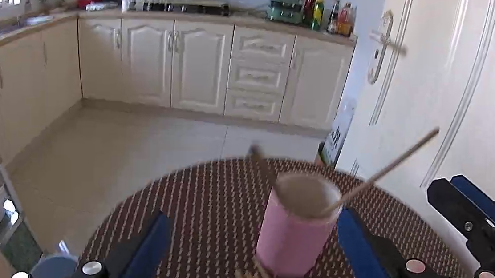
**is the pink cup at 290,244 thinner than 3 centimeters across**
no

